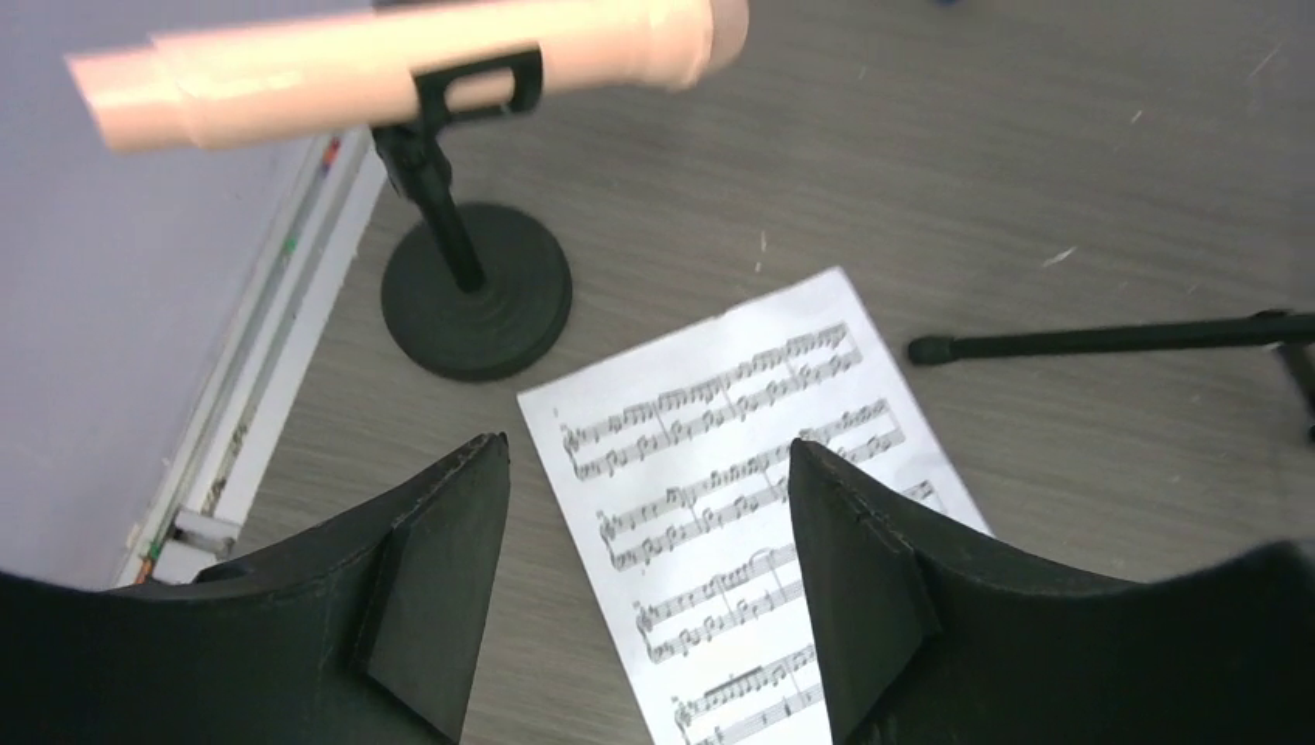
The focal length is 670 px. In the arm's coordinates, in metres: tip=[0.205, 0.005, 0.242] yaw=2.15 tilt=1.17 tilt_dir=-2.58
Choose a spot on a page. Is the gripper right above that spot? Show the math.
Page: pixel (664, 430)
Spot straight below the gripper: (639, 529)
Offset right in the picture ≈ 0.014 m
Offset up in the picture ≈ 0.056 m
Picture right, in the arm's axes = (cos(yaw), sin(yaw)) = (cos(2.15), sin(2.15)) = (-0.547, 0.837)
Picture up, in the arm's axes = (-sin(yaw), cos(yaw)) = (-0.837, -0.547)
Move = offset right * picture right + offset up * picture up = 0.014 * (-0.547, 0.837) + 0.056 * (-0.837, -0.547) = (-0.055, -0.019) m
New position = tip + move = (0.205, 0.005) + (-0.055, -0.019) = (0.150, -0.014) m
Distance to move = sqrt((-0.055)^2 + (-0.019)^2) = 0.058 m
Lined up (within 0.02 m)? 0.058 >= 0.02, so no
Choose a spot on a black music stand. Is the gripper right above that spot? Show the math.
Black music stand: pixel (476, 275)
Spot straight below the gripper: (639, 529)
Offset right in the picture ≈ -0.091 m
Offset up in the picture ≈ 0.135 m
Picture right, in the arm's axes = (cos(yaw), sin(yaw)) = (cos(2.15), sin(2.15)) = (-0.547, 0.837)
Picture up, in the arm's axes = (-sin(yaw), cos(yaw)) = (-0.837, -0.547)
Move = offset right * picture right + offset up * picture up = -0.091 * (-0.547, 0.837) + 0.135 * (-0.837, -0.547) = (-0.063, -0.150) m
New position = tip + move = (0.205, 0.005) + (-0.063, -0.150) = (0.142, -0.145) m
Distance to move = sqrt((-0.063)^2 + (-0.150)^2) = 0.163 m
Lined up (within 0.02 m)? 0.163 >= 0.02, so no
